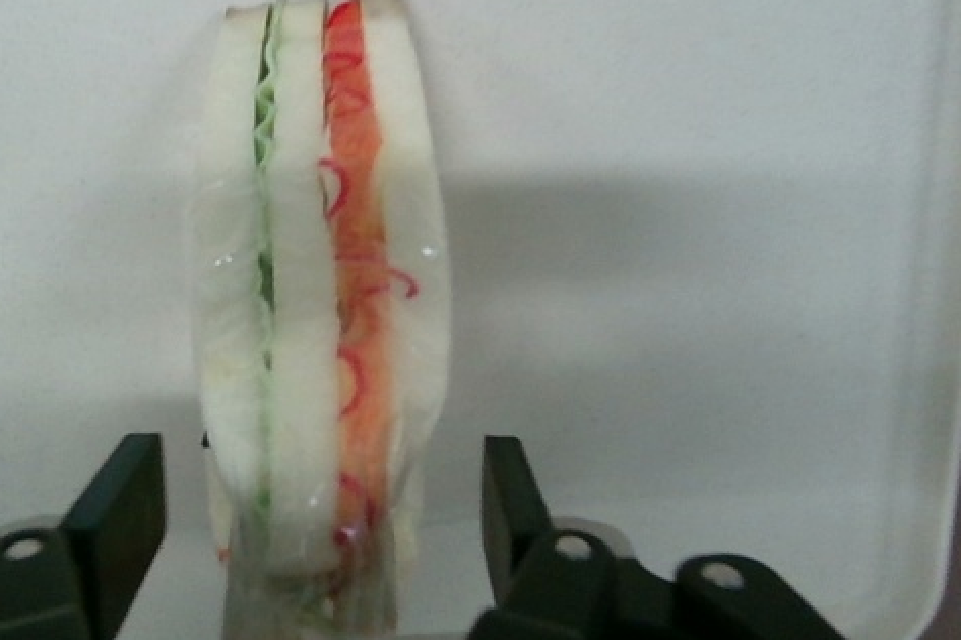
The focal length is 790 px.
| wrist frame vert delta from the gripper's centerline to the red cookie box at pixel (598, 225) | Not in frame. |
